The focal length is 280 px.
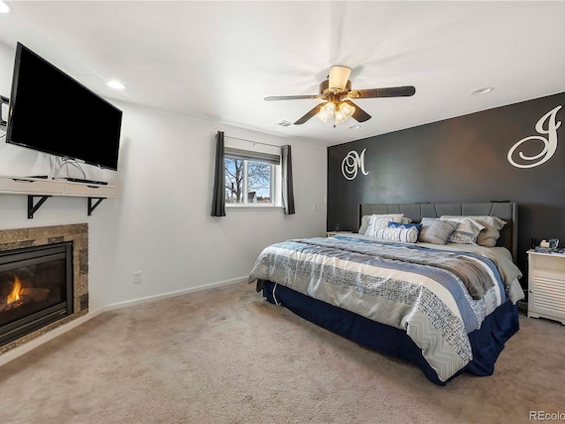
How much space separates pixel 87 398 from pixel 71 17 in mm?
2451

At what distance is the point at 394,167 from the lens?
14.7ft

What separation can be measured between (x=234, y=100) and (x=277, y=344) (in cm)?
261

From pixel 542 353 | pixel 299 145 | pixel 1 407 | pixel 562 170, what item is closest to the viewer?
pixel 1 407

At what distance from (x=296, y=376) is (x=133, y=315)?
199 centimetres

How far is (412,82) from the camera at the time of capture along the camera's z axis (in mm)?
2758

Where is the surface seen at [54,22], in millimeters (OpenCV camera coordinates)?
(-1554, -1288, 1838)

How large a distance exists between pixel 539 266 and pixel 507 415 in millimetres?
2099

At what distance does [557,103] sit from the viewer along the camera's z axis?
3046 millimetres

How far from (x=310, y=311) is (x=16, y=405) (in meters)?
2.21

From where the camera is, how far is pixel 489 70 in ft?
8.28

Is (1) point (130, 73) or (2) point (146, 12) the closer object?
(2) point (146, 12)

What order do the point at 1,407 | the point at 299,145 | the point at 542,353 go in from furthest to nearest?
the point at 299,145, the point at 542,353, the point at 1,407

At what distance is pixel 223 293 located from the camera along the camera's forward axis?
370 centimetres

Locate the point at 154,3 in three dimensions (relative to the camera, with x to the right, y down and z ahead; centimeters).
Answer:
(-79, -128, 168)

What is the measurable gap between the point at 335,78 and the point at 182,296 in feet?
10.2

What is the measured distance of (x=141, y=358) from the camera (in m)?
2.12

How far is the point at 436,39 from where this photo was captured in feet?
6.75

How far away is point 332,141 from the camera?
5.15m

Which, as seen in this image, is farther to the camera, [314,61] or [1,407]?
[314,61]

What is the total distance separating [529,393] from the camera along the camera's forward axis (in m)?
1.78

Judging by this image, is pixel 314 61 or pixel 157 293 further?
pixel 157 293

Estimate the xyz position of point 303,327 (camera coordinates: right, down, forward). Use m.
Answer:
(0.20, 1.13, 2.71)
